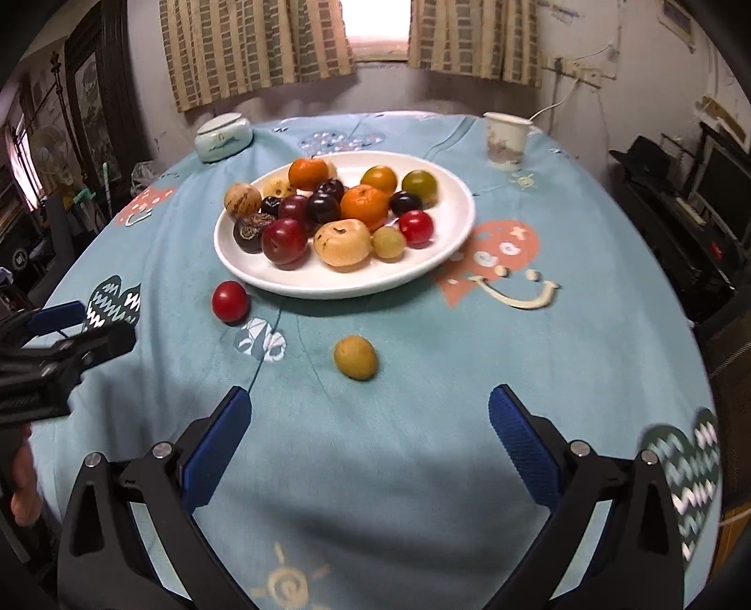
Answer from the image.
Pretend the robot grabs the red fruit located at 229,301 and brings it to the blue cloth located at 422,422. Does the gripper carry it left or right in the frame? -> right
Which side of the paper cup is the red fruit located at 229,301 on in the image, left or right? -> left
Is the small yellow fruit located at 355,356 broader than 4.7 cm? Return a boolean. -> false
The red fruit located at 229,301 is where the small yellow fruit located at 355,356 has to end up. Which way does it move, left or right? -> left
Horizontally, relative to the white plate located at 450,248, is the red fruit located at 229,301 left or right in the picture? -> left
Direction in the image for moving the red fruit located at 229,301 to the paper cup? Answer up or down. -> up
